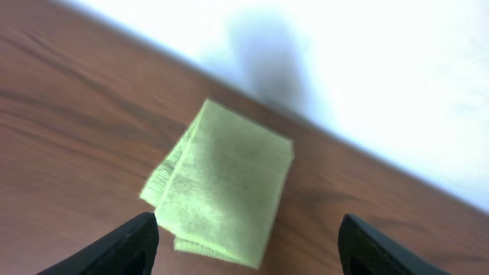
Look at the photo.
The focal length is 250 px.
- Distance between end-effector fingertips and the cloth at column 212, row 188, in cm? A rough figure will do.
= 20
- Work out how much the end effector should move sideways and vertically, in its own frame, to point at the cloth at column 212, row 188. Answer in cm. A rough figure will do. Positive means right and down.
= (-4, 11)
